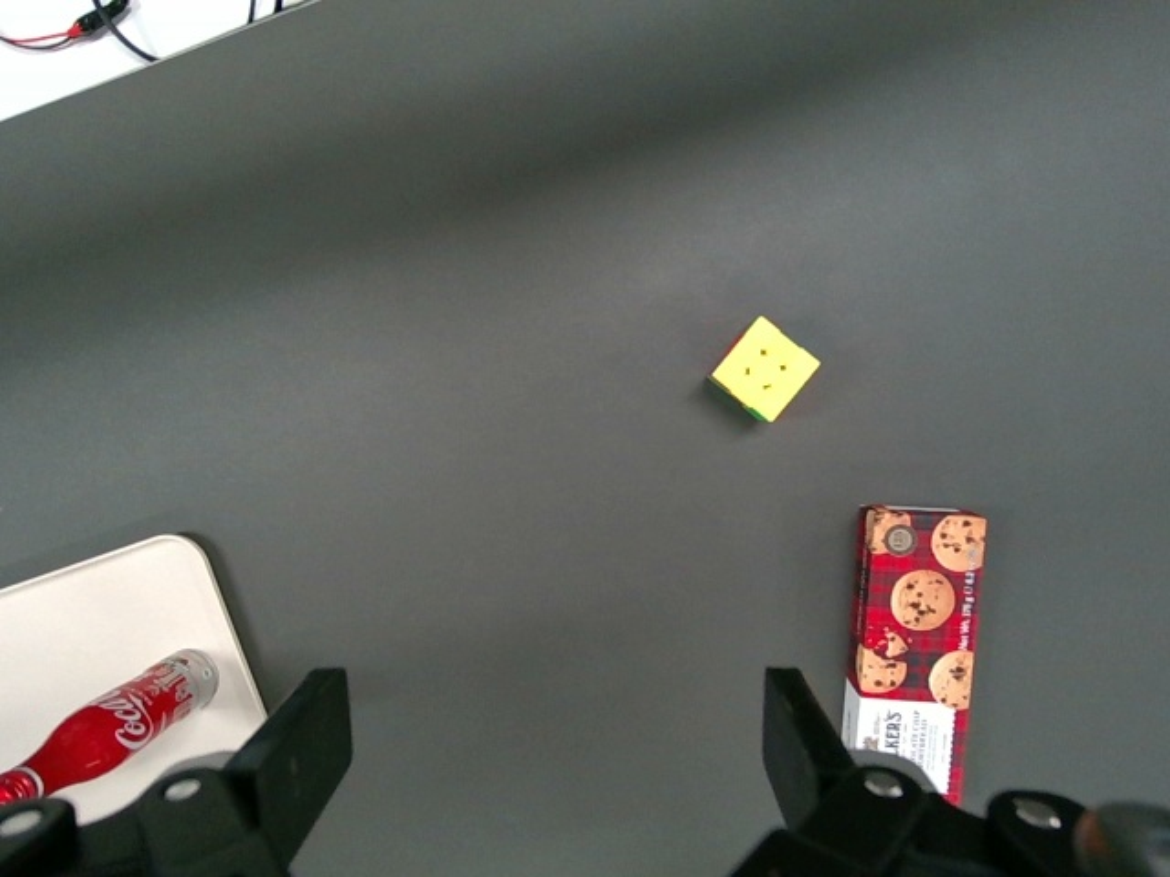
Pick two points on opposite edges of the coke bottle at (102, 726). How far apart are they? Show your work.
Actual size ≈ 4.9 cm
Opposite edges: (88, 704), (123, 759)
Size in pixels = √((123 − 88)² + (759 − 704)²) = 65 px
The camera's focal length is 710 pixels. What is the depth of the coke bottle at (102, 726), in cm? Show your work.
Distance from the camera = focal length × actual size ÷ size in pixels = 710 × 4.9 ÷ 65 = 53.5 cm
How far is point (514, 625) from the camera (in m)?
0.596
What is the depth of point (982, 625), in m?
0.571
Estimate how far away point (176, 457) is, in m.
0.604
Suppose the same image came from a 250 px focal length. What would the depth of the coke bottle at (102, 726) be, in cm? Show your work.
Distance from the camera = focal length × actual size ÷ size in pixels = 250 × 4.9 ÷ 65 = 18.8 cm
